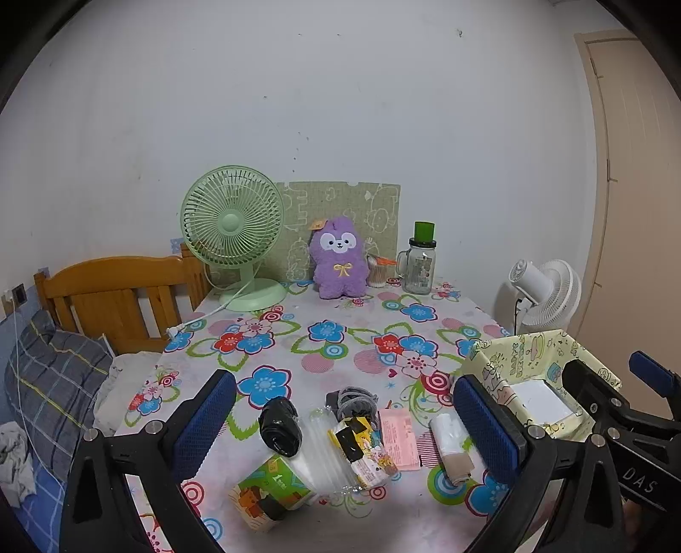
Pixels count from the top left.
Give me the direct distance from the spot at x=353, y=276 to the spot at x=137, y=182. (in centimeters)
roughly 72.9 centimeters
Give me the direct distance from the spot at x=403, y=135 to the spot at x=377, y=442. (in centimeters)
roughly 74.6 centimeters
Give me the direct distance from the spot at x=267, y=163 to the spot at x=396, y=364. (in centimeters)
roughly 59.4 centimeters
